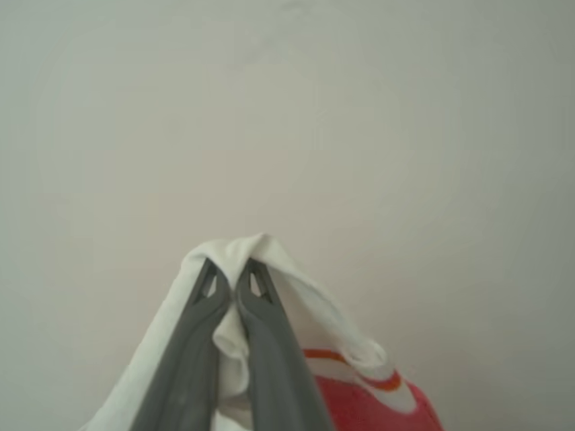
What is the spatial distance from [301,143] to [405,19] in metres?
0.136

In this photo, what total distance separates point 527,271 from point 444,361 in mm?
124

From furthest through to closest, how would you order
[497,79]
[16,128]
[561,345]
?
[561,345], [497,79], [16,128]

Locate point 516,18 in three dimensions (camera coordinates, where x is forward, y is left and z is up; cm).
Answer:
(30.5, -19.1, 16.4)

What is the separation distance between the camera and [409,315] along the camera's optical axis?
340mm

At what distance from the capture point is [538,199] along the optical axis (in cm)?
34.2

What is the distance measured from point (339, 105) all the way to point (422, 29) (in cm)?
9.2

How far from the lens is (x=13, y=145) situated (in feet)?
0.897

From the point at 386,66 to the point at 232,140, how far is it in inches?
6.01

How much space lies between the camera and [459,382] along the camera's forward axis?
0.358 meters

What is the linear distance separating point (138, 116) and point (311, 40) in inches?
6.80

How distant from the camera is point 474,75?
0.320 meters

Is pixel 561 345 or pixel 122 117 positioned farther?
pixel 561 345

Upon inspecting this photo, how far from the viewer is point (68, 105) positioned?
11.10 inches

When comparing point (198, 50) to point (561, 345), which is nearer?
point (198, 50)

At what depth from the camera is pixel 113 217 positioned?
283 mm

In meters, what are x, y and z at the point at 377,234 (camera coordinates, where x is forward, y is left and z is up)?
(0.321, -0.083, -0.019)

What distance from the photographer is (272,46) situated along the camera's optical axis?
314 millimetres

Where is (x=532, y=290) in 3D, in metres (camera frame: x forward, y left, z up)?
(0.358, -0.252, -0.078)

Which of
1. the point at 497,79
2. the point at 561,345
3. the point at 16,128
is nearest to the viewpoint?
the point at 16,128

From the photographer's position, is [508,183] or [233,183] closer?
[233,183]

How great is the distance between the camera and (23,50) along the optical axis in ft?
0.880

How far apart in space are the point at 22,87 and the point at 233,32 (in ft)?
0.648
